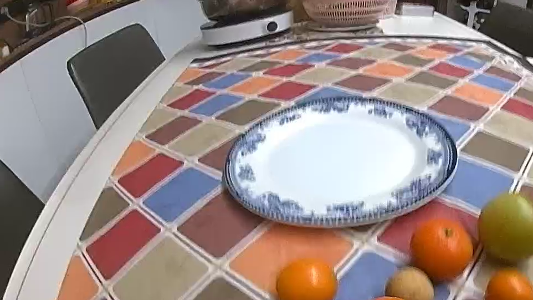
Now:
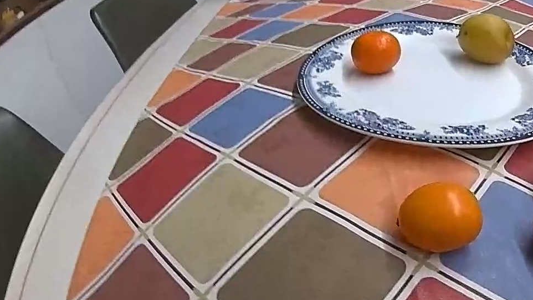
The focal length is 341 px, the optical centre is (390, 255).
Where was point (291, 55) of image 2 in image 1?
[228, 134]
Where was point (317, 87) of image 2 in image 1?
[238, 171]
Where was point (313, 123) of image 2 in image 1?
[233, 204]
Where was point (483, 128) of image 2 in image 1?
[361, 206]
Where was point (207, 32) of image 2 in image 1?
[165, 100]
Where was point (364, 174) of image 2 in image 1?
[263, 249]
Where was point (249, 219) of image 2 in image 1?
[179, 284]
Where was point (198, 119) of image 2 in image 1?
[150, 193]
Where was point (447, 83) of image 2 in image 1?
[347, 162]
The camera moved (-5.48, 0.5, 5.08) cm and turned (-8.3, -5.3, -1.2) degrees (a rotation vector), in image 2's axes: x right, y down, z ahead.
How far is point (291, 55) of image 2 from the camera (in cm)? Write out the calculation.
Match in image 1: (228, 134)
Lens distortion: too large to triangulate
Depth ≈ 28.9 cm
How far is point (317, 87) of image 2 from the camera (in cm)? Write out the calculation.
Match in image 1: (238, 171)
Lens distortion: too large to triangulate
Depth ≈ 22.6 cm
